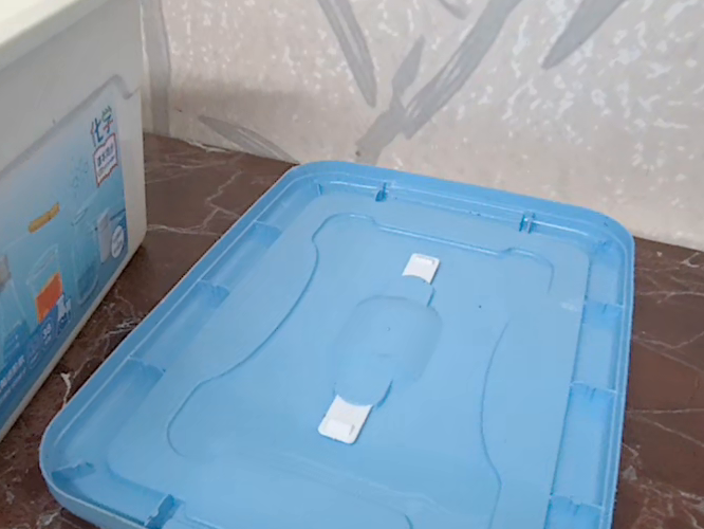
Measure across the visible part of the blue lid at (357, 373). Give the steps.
Real size ≈ 25.4 cm
Edges: (167, 296), (615, 479)
Size in pixels = √((615 − 167)² + (479 − 296)²) = 484 px
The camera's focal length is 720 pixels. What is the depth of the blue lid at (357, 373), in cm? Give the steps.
Depth = focal length × real size ÷ size in pixels = 720 × 25.4 ÷ 484 = 37.8 cm
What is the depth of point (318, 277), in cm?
44.8
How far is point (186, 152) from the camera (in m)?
0.60
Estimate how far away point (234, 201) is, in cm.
53.6
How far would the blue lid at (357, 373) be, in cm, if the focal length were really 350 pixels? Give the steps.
Depth = focal length × real size ÷ size in pixels = 350 × 25.4 ÷ 484 = 18.4 cm
